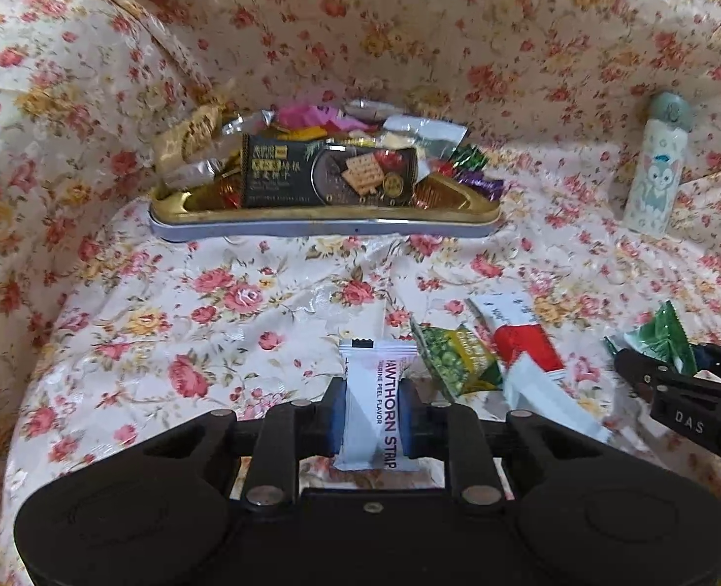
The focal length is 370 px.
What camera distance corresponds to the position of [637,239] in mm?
319

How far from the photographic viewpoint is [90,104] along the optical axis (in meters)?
0.210

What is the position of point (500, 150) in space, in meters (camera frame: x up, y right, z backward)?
(0.182, 0.176, -0.419)

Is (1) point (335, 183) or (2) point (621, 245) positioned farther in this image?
(2) point (621, 245)

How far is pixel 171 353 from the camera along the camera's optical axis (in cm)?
19.6

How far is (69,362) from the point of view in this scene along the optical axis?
17.9cm

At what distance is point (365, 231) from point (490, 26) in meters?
0.254

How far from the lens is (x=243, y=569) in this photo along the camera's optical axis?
0.135 feet

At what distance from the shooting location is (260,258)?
0.259 meters

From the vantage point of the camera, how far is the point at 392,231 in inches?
10.79

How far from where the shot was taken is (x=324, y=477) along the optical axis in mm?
164

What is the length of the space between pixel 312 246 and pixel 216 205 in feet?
0.277

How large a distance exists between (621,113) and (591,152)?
2.98 inches

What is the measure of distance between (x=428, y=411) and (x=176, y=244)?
0.241 m

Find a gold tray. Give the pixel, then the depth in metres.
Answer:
(322, 213), 0.264 metres

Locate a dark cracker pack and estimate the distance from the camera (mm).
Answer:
[329, 177], 265 mm

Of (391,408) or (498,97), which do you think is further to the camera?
(498,97)

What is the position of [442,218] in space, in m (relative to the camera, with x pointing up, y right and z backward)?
(0.057, 0.062, -0.274)

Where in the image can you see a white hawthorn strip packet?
(371, 403)

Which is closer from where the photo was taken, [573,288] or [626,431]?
[626,431]
